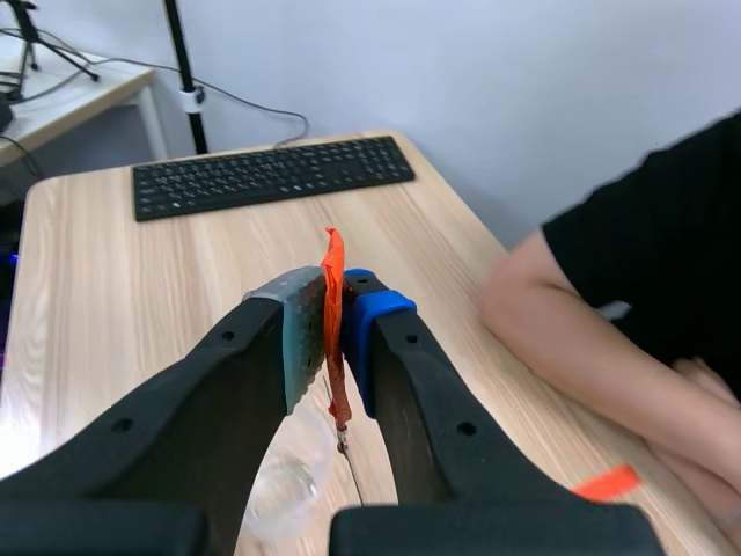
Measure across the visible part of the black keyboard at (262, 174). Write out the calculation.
Real span ≈ 41.5 cm
Edge pixels: (133, 194), (402, 154)
Span in pixels = sqrt((402 - 133)^2 + (194 - 154)^2) = 272 px
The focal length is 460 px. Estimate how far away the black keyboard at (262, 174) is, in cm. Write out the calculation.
Distance = focal length * real span / span in pixels = 460 * 41.5 / 272 = 70.2 cm
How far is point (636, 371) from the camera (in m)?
0.410
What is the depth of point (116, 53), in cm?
93.5
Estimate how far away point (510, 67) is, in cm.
70.7
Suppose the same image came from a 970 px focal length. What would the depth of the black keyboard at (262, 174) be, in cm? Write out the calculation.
Distance = focal length * real span / span in pixels = 970 * 41.5 / 272 = 148.0 cm
